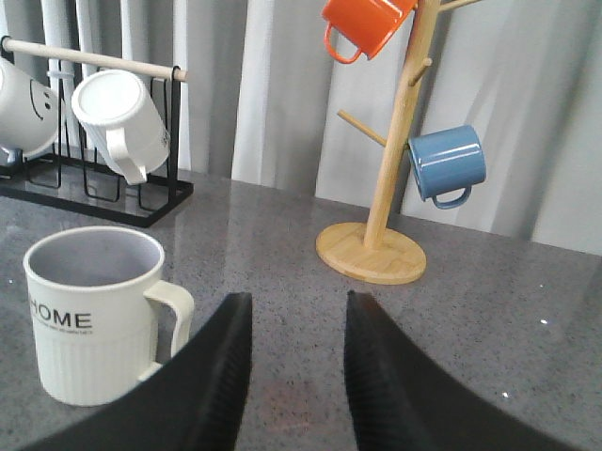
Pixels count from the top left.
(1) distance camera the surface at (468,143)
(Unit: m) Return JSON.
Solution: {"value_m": 0.482}
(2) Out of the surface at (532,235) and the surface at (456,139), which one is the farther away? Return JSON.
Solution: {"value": "surface at (532,235)"}
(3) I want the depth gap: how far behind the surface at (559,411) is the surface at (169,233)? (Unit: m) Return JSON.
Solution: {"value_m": 0.176}
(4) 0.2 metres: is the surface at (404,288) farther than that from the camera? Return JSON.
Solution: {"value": true}
